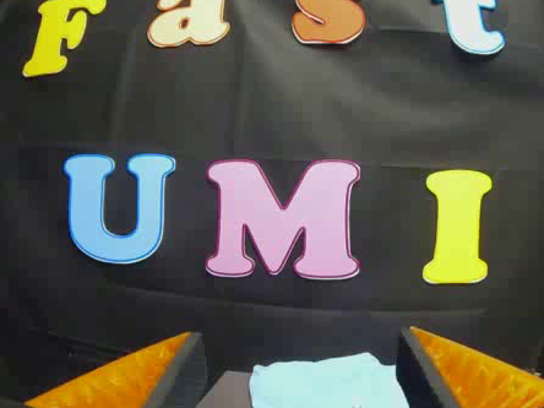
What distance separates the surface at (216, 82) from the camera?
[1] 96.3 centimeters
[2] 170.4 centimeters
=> 1
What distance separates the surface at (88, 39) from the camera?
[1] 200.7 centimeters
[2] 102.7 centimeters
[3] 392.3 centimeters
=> 2
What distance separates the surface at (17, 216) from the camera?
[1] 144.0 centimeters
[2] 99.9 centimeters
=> 2
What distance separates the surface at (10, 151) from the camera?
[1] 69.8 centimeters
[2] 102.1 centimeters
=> 2
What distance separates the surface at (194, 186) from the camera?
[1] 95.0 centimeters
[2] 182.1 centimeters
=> 1
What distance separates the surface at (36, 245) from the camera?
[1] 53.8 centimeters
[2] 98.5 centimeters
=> 2
